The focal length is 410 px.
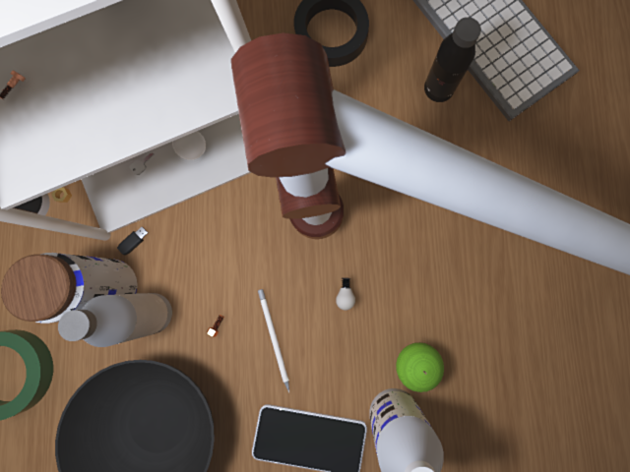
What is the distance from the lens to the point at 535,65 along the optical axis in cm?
57.2

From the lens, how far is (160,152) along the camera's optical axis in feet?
1.983

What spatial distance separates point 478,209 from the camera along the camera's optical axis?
28.2 centimetres

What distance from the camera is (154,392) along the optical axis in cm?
56.7

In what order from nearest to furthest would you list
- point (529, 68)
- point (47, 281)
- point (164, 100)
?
point (164, 100) < point (47, 281) < point (529, 68)

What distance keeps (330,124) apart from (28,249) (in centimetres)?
56.4

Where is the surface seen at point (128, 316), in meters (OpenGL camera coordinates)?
(-0.203, -0.088, -0.469)

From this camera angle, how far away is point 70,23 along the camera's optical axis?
17.23 inches

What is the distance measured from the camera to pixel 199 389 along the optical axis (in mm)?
503

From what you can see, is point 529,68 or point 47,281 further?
point 529,68

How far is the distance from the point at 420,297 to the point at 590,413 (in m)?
0.279

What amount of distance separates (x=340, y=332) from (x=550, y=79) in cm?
47.8

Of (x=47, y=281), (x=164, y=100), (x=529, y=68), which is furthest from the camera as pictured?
(x=529, y=68)

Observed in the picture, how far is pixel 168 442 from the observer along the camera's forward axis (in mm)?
558

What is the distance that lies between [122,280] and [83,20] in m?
0.299

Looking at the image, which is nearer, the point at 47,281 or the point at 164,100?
the point at 164,100

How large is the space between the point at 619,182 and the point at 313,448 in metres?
0.574

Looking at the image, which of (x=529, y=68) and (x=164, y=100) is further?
(x=529, y=68)

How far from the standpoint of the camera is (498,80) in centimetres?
57.3

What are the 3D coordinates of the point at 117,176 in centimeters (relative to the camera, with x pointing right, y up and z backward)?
(-27.6, 8.4, -60.4)

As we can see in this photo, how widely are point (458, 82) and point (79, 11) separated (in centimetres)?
44.8

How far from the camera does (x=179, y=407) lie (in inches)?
22.16

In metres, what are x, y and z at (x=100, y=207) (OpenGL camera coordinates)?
(-0.297, 0.039, -0.601)
